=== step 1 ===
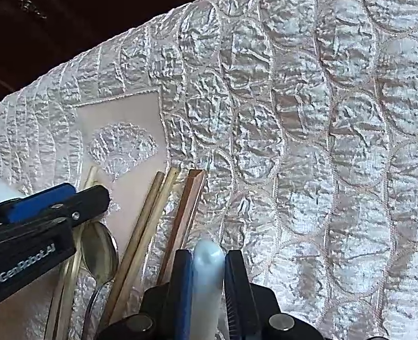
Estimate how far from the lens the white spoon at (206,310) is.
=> ~0.12 meters
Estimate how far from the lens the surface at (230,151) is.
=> ~0.18 meters
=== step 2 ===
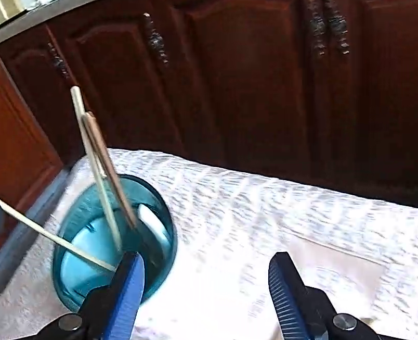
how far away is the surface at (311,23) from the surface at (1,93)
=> ~1.15 meters
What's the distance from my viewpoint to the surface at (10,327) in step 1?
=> ~0.23 meters
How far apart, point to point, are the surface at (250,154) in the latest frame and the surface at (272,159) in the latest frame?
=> ~0.07 meters
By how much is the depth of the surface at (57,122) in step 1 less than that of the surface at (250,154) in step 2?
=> 0.66 meters
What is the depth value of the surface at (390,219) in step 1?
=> ~0.12 meters
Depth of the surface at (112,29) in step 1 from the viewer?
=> ~0.74 meters
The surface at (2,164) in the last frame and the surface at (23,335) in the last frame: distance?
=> ~1.04 meters
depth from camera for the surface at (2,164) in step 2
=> ~1.13 meters
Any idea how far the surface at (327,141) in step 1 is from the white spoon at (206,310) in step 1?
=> ~0.09 meters
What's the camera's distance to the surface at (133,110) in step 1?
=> ~0.22 meters
